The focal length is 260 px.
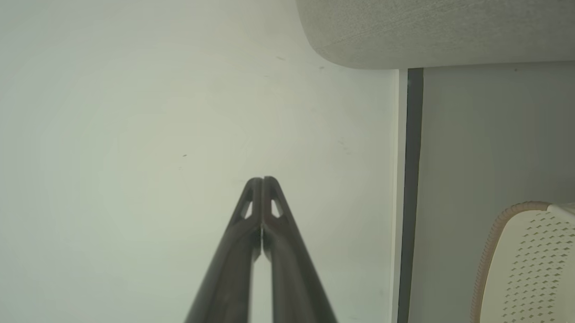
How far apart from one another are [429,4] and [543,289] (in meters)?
0.511

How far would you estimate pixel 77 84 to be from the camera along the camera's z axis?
507 mm

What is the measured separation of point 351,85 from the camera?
2.050 ft

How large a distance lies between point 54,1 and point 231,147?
0.438 m

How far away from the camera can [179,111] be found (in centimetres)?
56.2

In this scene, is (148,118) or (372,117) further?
(372,117)

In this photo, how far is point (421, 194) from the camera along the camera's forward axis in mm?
688

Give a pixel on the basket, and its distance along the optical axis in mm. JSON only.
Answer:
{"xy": [540, 273], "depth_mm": 410}

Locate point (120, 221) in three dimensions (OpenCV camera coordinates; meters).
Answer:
(-0.409, 0.147, 0.597)

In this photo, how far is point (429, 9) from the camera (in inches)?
7.98

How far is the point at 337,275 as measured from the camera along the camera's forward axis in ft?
2.519

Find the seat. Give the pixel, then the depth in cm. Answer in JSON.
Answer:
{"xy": [450, 17], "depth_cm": 19.6}

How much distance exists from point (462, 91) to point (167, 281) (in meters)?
0.832

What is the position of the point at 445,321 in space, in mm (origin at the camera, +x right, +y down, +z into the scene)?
(417, 422, 659)

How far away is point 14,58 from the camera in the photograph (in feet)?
1.541

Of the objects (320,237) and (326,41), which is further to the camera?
(320,237)

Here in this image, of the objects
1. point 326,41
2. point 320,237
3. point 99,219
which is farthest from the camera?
point 320,237

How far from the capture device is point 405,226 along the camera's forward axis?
75.8cm

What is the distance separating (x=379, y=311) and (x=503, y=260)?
1.884 feet
